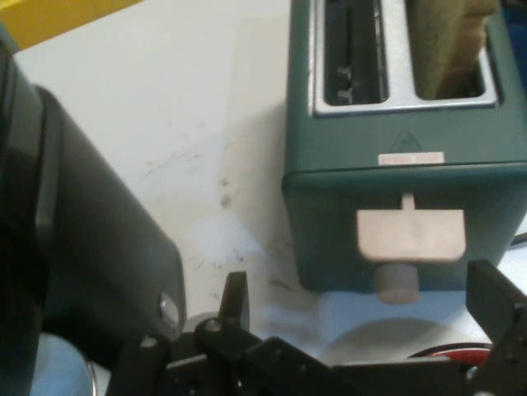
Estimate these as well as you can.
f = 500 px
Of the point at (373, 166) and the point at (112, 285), the point at (373, 166) is higher.
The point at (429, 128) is 157 millimetres above the work surface.
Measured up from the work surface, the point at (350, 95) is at 65 millimetres.
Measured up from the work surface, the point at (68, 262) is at 169 millimetres.
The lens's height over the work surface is 365 millimetres.
